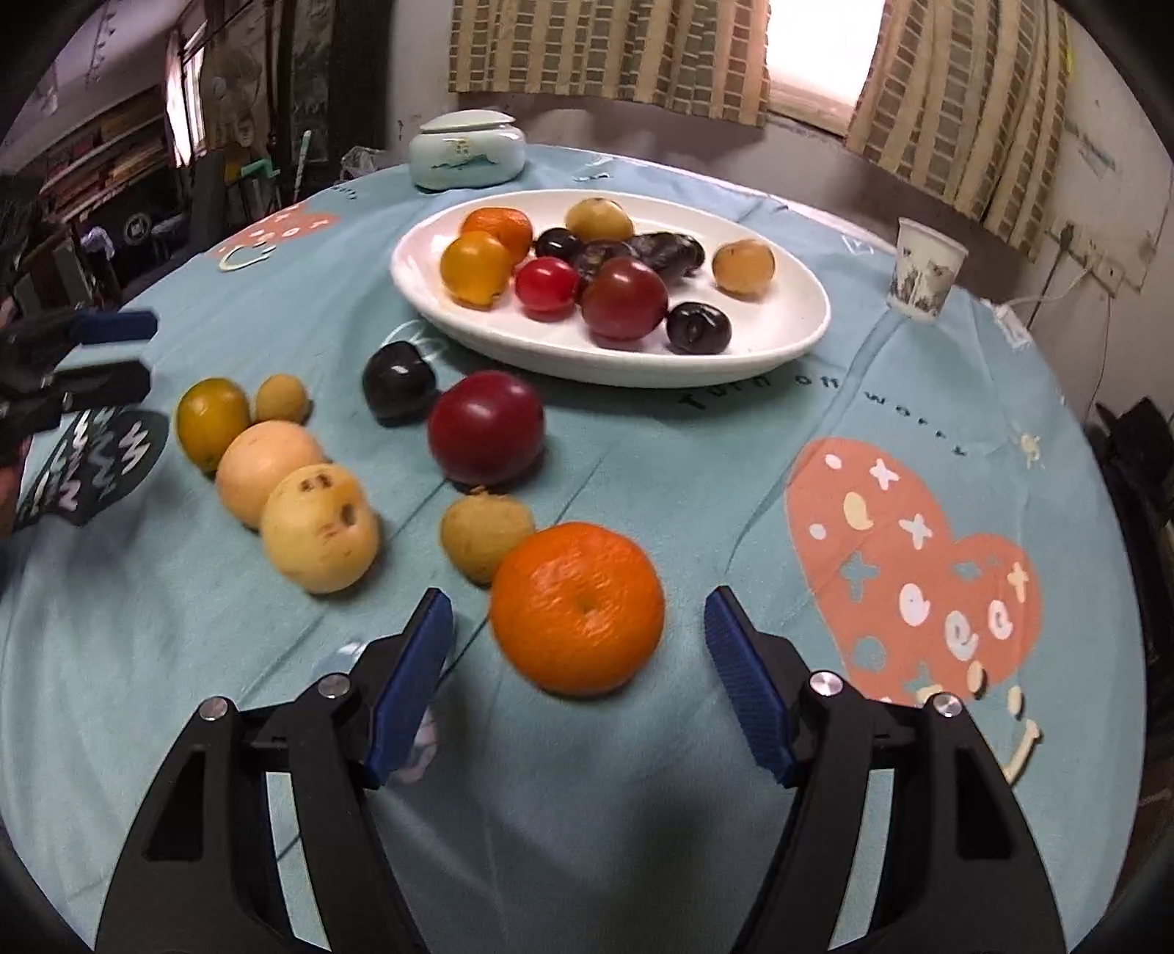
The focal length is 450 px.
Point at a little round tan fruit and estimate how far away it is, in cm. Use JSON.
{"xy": [279, 396], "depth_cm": 16.0}
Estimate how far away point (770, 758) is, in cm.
6.6
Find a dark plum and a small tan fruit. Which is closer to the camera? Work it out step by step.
Dark plum: pixel (398, 380), depth ≈ 16.4 cm
Small tan fruit: pixel (485, 535), depth ≈ 12.3 cm
Depths: 12.3 < 16.4
Closer to the camera: small tan fruit
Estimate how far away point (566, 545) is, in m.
0.11
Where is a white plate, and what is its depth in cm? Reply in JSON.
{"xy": [777, 330], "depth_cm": 22.8}
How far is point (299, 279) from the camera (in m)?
0.26
